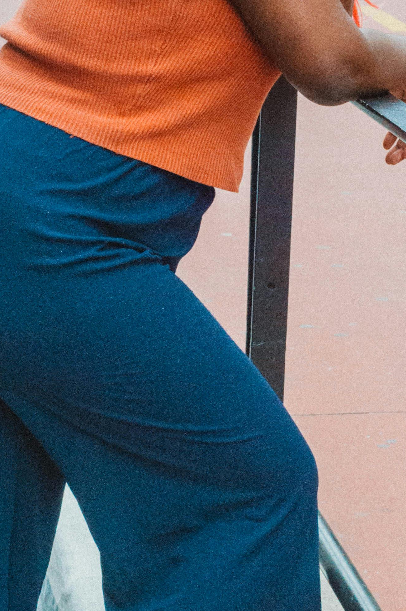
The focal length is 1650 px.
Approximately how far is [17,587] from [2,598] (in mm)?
46

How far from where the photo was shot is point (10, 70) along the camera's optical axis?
2.06m

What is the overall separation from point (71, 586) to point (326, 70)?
5.07 feet

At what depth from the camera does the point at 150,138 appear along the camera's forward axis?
199 centimetres

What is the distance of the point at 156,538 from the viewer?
7.01ft

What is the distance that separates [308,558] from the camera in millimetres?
2173

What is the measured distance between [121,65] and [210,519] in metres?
0.59

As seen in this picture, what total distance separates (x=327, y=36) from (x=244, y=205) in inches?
70.0

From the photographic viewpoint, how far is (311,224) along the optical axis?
4.01 metres

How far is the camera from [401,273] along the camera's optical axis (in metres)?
5.39

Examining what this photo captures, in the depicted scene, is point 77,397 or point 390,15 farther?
point 390,15

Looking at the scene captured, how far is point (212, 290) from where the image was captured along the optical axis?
3.92 metres

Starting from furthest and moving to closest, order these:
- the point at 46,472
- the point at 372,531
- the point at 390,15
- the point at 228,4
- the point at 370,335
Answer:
the point at 390,15
the point at 370,335
the point at 372,531
the point at 46,472
the point at 228,4

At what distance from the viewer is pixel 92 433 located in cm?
208

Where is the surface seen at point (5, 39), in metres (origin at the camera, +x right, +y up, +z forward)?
(-0.25, 0.34, 2.11)

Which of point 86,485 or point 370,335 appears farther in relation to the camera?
point 370,335

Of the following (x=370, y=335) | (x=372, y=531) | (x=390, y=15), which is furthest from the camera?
(x=390, y=15)

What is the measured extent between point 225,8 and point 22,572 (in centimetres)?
88

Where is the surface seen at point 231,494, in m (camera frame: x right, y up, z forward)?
(0.04, -0.24, 2.09)

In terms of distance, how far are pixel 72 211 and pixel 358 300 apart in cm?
315

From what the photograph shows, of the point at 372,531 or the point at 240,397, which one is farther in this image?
the point at 372,531

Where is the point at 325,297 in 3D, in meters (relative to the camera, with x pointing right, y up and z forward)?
(0.36, 0.02, 4.78)

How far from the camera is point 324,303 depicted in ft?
15.6
